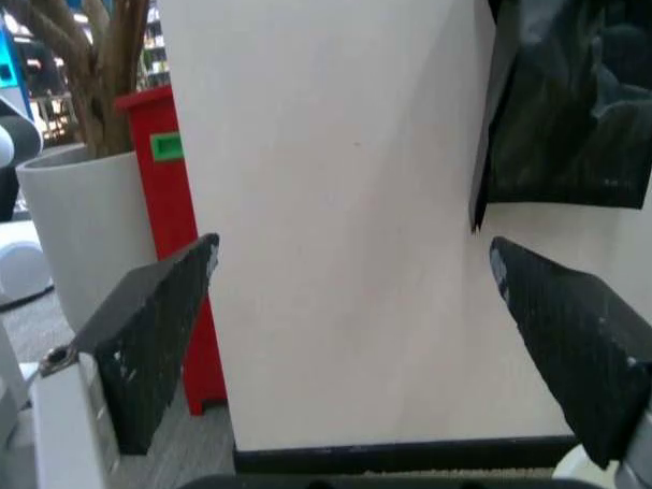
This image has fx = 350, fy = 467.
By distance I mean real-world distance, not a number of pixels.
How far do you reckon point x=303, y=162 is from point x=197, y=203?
19.1 cm
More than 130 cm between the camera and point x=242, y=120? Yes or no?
No
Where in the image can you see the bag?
x=574, y=92
